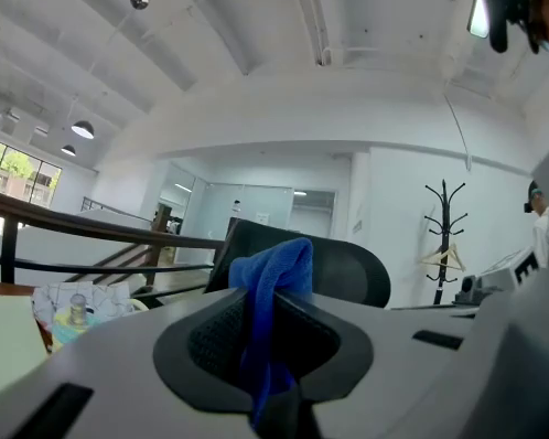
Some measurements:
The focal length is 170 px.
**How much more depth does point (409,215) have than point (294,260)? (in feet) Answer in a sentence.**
Relative to the camera, point (409,215) is deeper than point (294,260) by 3.6 feet.

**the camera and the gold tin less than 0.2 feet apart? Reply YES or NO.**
I don't see the gold tin anywhere in the frame.

